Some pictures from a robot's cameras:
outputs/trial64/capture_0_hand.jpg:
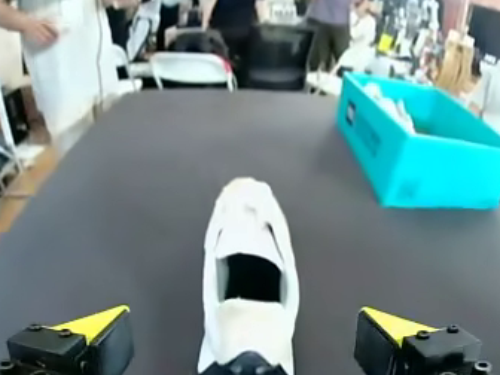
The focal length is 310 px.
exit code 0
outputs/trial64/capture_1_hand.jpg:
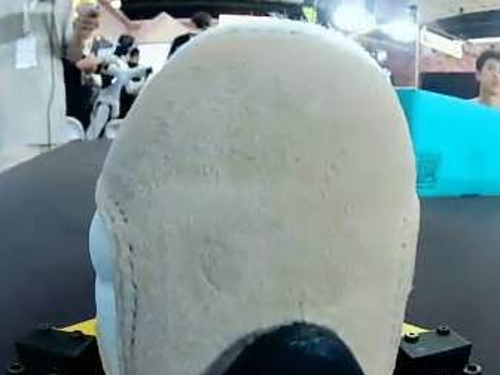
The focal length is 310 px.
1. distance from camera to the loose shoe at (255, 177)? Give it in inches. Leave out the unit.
2.0
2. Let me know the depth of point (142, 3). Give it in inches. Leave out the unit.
227.2
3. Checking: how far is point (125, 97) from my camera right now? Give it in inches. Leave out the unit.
122.0
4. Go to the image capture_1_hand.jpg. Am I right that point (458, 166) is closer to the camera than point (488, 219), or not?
No
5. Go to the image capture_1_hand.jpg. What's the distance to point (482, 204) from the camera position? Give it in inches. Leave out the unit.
13.9
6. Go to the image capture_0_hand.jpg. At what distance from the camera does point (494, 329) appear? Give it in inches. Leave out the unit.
11.7
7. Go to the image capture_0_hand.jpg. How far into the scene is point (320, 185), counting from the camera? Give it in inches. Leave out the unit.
22.0
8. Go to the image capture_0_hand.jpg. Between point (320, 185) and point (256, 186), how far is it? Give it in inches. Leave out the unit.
7.6
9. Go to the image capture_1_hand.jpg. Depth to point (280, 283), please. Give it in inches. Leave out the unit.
2.0
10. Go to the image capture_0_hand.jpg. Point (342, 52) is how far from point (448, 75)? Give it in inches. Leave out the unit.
119.3
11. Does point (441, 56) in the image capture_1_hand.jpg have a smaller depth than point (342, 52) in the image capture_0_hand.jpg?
No
